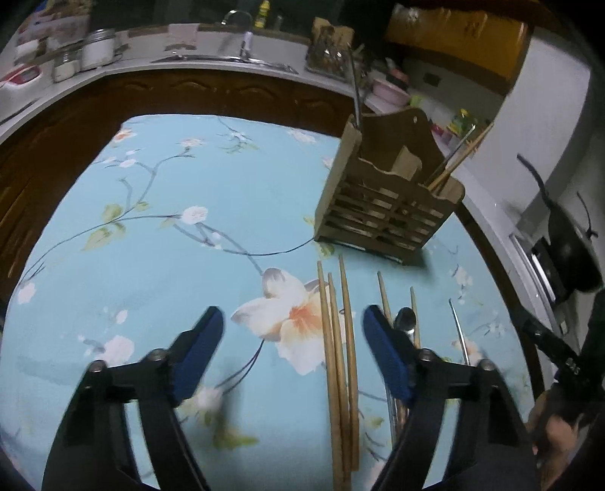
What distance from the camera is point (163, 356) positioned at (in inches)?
2.70

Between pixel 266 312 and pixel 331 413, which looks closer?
pixel 331 413

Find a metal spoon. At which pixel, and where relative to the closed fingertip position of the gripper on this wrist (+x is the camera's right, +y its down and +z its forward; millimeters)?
[405,319], offset (126, 43, 95)

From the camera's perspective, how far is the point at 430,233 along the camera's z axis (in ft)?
0.851

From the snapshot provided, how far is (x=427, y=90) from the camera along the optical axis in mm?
1145

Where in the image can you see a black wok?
(574,253)

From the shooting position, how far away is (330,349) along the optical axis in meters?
0.199

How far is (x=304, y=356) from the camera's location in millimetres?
190

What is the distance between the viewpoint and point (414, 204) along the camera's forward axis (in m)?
0.230

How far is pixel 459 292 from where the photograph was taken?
0.978ft

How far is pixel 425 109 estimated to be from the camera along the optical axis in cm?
94.6

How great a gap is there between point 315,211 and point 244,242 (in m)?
0.113

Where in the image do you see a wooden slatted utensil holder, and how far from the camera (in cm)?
(382, 204), 23.6 cm

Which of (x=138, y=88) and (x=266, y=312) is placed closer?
(x=266, y=312)

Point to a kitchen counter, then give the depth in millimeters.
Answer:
(212, 62), 844 millimeters

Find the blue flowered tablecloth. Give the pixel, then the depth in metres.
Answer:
[170,264], 0.209 metres

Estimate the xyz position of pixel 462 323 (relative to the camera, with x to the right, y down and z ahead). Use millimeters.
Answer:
(249, 110, 259)

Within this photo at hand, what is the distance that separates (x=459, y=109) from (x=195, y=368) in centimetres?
158.4

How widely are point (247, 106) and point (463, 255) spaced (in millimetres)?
1158

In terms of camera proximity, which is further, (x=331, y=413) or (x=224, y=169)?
(x=224, y=169)

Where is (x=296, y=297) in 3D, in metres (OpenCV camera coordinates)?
(0.005, 0.048, 0.227)

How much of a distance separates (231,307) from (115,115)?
142.3cm
